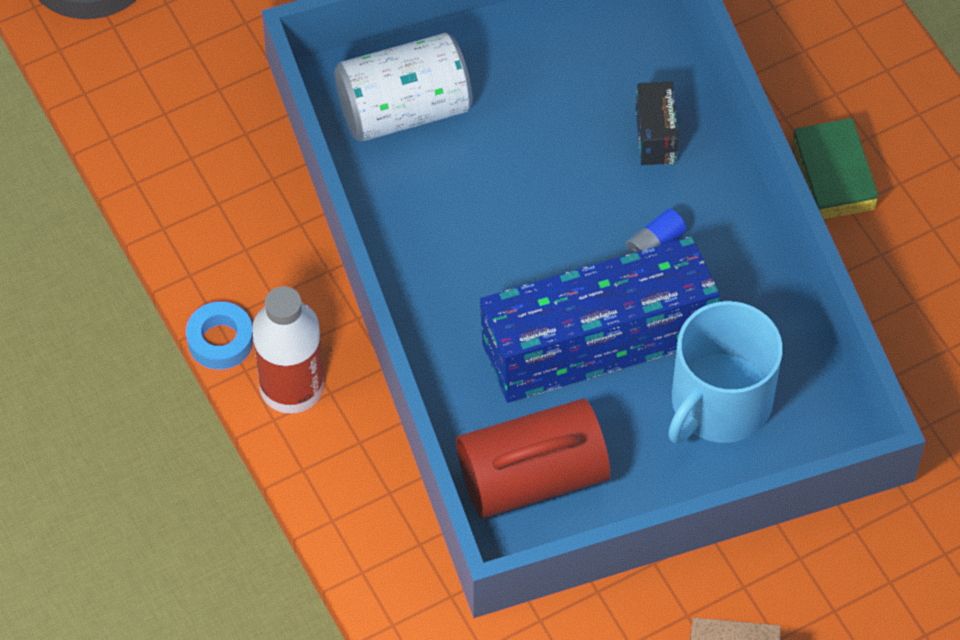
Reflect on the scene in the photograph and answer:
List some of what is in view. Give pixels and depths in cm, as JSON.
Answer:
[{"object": "battery", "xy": [657, 232], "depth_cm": 277.3}, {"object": "bottle", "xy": [288, 352], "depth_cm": 262.4}]

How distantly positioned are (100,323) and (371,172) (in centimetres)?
79.0

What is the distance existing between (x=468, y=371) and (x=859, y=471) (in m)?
0.356

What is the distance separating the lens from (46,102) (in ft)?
9.428

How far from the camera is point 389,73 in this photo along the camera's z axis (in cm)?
279.8

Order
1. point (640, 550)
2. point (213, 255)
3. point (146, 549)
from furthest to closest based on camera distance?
1. point (146, 549)
2. point (213, 255)
3. point (640, 550)

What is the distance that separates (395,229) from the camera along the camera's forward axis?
280.3cm

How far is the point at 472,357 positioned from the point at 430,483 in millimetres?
149

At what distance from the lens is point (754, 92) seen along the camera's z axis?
9.156 ft

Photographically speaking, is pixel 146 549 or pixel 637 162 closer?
pixel 637 162

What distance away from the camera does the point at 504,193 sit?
282.2cm

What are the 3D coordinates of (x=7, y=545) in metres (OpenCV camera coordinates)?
(-0.514, 0.245, 3.400)

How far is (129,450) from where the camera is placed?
3.457 metres

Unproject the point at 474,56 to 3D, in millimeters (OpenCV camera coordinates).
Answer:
(-5, -244, 2896)

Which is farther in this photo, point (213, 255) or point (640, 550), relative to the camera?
point (213, 255)

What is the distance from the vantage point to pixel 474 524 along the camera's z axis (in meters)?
2.659

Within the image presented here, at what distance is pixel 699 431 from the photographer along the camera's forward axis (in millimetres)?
2693

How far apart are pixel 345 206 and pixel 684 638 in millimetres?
481
